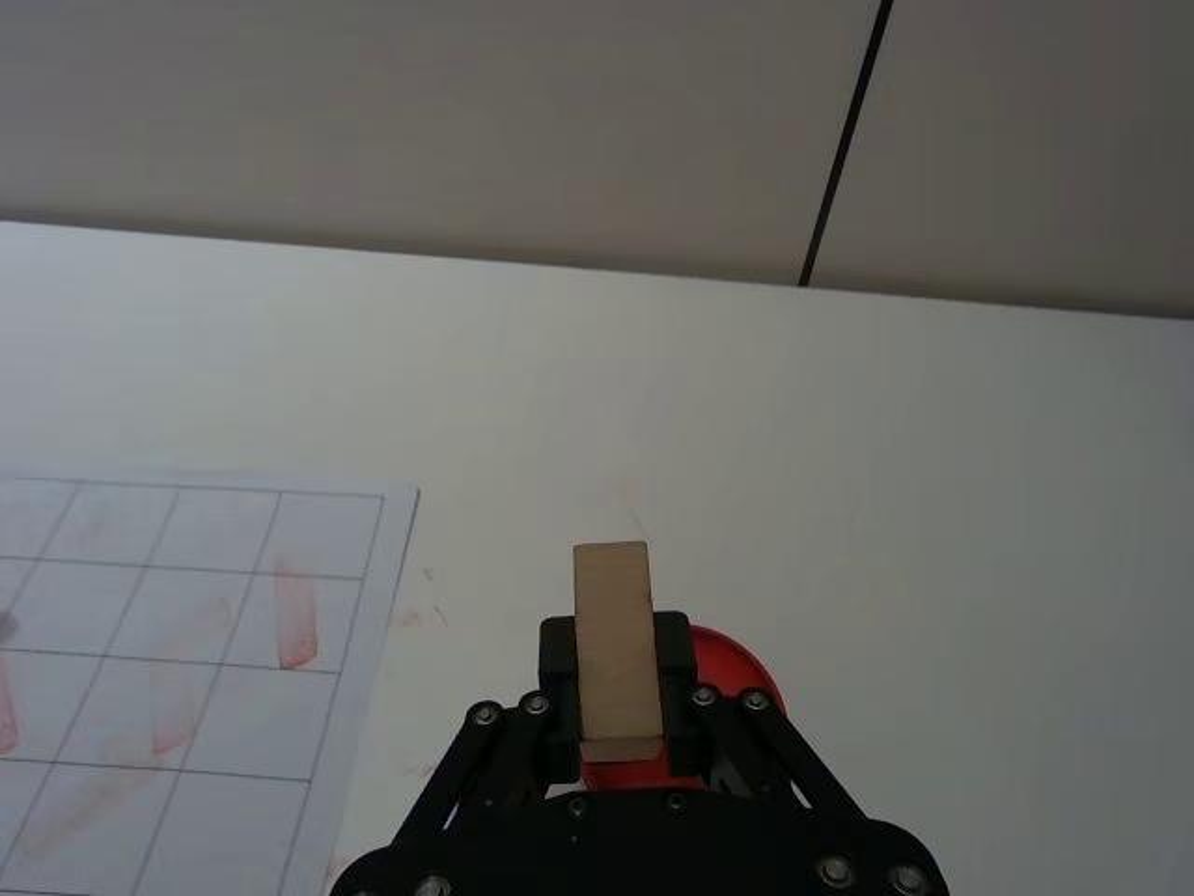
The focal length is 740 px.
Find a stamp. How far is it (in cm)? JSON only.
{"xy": [616, 646], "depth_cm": 15.7}
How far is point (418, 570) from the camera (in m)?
0.288
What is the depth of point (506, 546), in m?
0.294
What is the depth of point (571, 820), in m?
0.108
